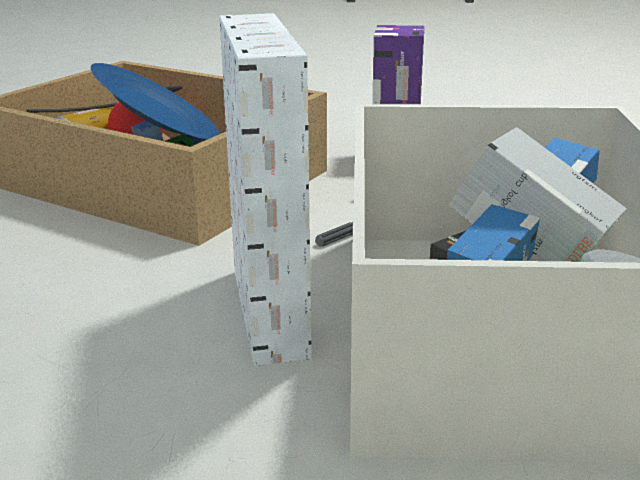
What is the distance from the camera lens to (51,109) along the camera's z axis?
46.38 inches

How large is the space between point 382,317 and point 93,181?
1.921 feet

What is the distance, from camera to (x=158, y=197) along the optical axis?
98.5 centimetres

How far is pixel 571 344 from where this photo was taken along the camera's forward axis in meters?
0.580

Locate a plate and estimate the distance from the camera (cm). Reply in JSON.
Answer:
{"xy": [154, 102], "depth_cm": 114.5}

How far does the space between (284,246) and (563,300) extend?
0.805 feet

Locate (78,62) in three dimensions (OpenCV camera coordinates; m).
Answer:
(-0.559, -0.411, 1.862)

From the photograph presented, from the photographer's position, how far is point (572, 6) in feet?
8.198

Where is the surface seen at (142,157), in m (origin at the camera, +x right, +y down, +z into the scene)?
(-0.215, -0.100, 0.973)

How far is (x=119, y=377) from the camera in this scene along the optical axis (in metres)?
0.732

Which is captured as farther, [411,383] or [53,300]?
[53,300]

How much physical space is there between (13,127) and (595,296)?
82.2 cm

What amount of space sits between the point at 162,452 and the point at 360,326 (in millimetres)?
196

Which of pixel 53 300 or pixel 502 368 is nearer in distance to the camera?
pixel 502 368

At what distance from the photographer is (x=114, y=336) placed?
79.5cm

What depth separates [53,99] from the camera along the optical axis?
122.6 cm

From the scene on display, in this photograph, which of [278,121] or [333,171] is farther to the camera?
[333,171]

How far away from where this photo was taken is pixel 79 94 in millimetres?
1267
